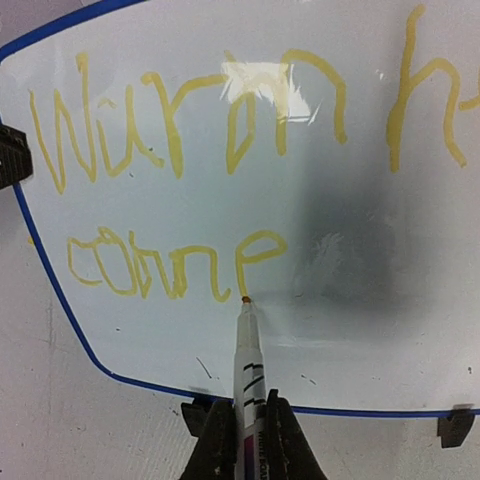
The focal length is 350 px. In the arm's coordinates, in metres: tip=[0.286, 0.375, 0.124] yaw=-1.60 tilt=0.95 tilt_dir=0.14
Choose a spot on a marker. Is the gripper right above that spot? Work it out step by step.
Marker: at (250, 392)
Where the gripper would land: (291, 406)
Gap right in the picture ≈ -0.001 m
Gap up in the picture ≈ 0.006 m
Picture right, in the arm's axes = (cos(yaw), sin(yaw)) = (cos(-1.60), sin(-1.60)) = (-0.029, -1.000)
Picture up, in the arm's axes = (-sin(yaw), cos(yaw)) = (1.000, -0.029)
Move = gap right * picture right + gap up * picture up = -0.001 * (-0.029, -1.000) + 0.006 * (1.000, -0.029) = (0.006, 0.001) m
Target = tip + move = (0.286, 0.375) + (0.006, 0.001) = (0.292, 0.376) m
Length of the move = sqrt(0.006^2 + 0.001^2) = 0.006 m
Lined up (within 0.02 m)? 0.006 < 0.02, so yes
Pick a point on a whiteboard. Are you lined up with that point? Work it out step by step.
Whiteboard: at (352, 164)
Where the gripper would land: (291, 406)
Gap right in the picture ≈ 0.036 m
Gap up in the picture ≈ 0.074 m
Picture right, in the arm's axes = (cos(yaw), sin(yaw)) = (cos(-1.60), sin(-1.60)) = (-0.029, -1.000)
Picture up, in the arm's axes = (-sin(yaw), cos(yaw)) = (1.000, -0.029)
Move = gap right * picture right + gap up * picture up = 0.036 * (-0.029, -1.000) + 0.074 * (1.000, -0.029) = (0.073, -0.038) m
Target = tip + move = (0.286, 0.375) + (0.073, -0.038) = (0.359, 0.337) m
Length of the move = sqrt(0.073^2 + (-0.038)^2) = 0.082 m
Lined up (within 0.02 m)? 0.082 >= 0.02, so no
